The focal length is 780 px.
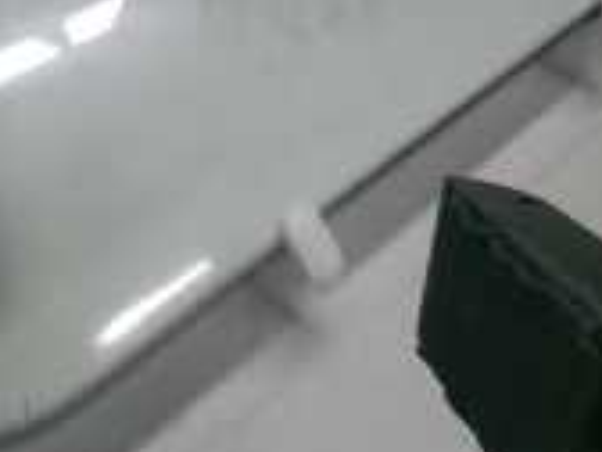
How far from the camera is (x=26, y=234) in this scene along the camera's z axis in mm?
169

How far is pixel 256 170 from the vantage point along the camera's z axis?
0.211 meters

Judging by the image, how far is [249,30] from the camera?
0.215 m

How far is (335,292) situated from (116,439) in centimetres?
8.3

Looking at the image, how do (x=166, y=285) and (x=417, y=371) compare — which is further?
(x=417, y=371)

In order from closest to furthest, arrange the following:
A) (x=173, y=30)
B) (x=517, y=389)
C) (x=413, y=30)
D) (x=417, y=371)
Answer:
1. (x=517, y=389)
2. (x=173, y=30)
3. (x=417, y=371)
4. (x=413, y=30)

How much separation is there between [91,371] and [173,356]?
0.153 ft

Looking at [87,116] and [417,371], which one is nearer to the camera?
[87,116]

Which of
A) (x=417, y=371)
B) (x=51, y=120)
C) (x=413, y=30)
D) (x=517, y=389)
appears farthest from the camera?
(x=413, y=30)

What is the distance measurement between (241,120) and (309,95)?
25 mm

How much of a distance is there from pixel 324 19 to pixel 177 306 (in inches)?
3.75

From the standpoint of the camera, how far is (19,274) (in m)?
0.167

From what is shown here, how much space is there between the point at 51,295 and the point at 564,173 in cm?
19.8

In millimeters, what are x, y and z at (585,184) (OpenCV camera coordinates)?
(97, -13, 297)

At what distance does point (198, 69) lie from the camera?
204 millimetres

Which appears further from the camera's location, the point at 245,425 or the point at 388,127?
the point at 388,127

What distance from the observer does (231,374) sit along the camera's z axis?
218 millimetres

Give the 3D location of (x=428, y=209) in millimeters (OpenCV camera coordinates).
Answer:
(41, -5, 276)

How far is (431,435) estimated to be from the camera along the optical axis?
0.218 metres

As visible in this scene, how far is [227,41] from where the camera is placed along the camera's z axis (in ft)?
0.690

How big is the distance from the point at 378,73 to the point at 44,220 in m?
0.114

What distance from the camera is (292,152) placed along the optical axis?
219mm

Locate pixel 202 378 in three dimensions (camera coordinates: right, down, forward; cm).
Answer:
(-2.8, 4.3, 21.6)
